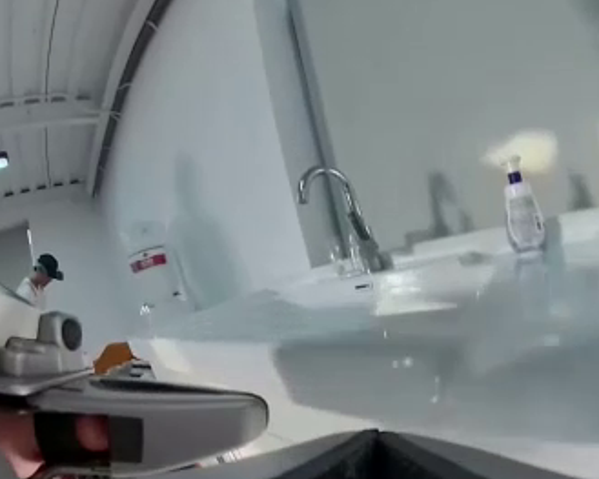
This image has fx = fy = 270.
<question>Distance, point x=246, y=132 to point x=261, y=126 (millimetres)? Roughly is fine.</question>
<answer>80</answer>
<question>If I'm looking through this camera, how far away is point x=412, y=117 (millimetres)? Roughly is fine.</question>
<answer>681</answer>
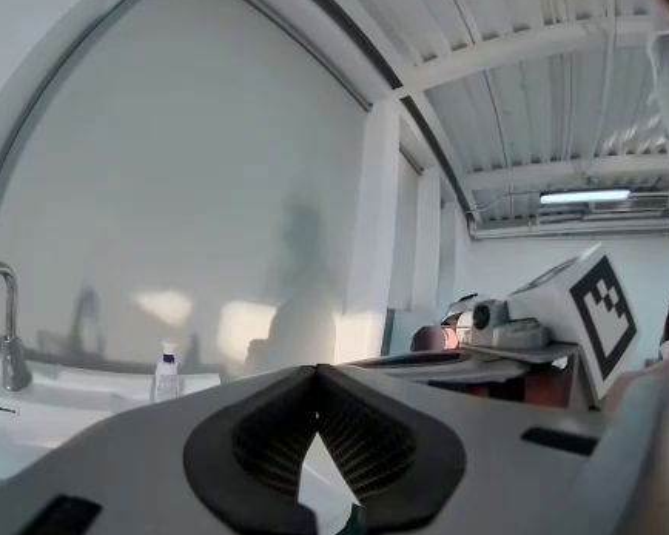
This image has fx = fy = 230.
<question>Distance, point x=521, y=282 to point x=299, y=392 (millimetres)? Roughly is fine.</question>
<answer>4103</answer>
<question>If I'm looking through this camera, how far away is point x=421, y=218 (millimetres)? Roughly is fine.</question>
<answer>2119</answer>
